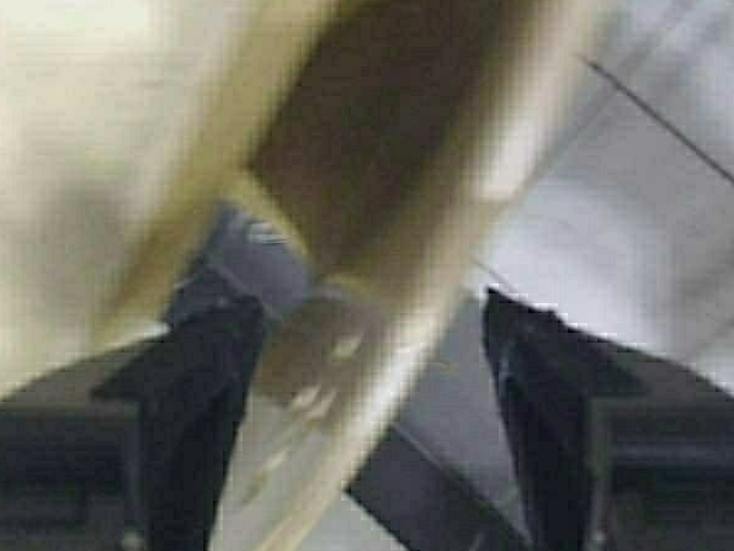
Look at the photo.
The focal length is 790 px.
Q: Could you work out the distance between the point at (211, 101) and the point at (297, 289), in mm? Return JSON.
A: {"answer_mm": 896}
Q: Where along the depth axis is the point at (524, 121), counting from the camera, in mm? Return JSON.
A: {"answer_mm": 239}
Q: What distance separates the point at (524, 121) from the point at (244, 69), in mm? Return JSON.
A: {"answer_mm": 99}
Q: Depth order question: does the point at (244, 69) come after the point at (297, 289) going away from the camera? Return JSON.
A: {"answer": false}
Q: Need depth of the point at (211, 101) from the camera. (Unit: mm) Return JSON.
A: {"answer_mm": 286}
